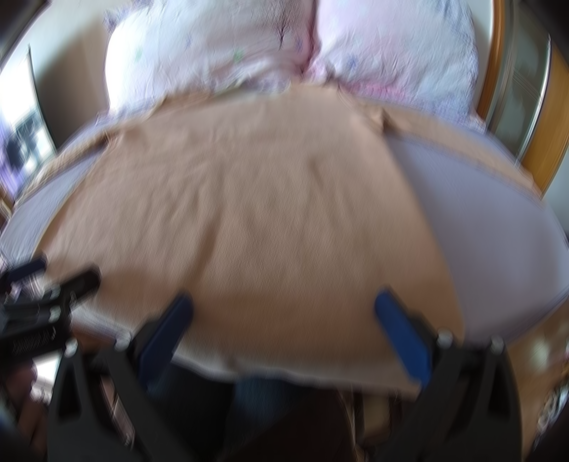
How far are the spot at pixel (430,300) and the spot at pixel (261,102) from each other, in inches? ~13.4 inches
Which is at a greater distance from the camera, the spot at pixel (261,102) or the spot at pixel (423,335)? The spot at pixel (261,102)
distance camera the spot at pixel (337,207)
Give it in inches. ~5.8 inches
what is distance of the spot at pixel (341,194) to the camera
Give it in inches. ~6.1 inches
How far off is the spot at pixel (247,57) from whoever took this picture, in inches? ~13.0 inches
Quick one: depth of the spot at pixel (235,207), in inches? ~5.9 inches
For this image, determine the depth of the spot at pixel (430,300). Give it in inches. ~3.9 inches
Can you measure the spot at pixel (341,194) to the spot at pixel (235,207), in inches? ~3.0 inches
